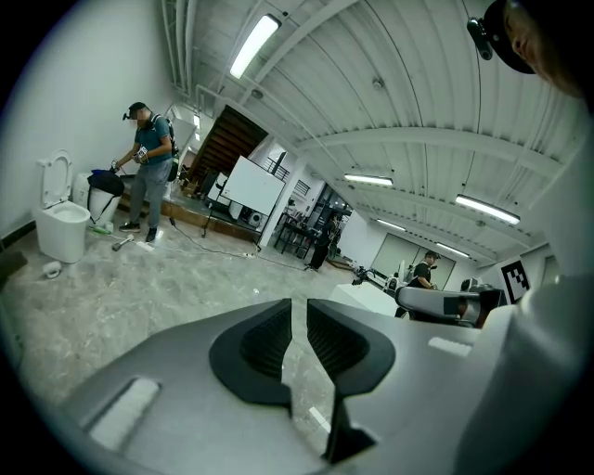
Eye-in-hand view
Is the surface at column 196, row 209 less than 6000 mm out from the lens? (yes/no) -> Yes.
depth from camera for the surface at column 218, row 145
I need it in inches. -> Approx. 133.2 in.
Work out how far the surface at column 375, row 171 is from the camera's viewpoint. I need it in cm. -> Approx. 283.1 cm.
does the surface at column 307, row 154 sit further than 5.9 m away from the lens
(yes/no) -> No.
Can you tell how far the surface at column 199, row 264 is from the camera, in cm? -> Approx. 154.4 cm.
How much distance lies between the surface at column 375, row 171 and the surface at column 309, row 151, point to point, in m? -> Approx. 1.783 m.
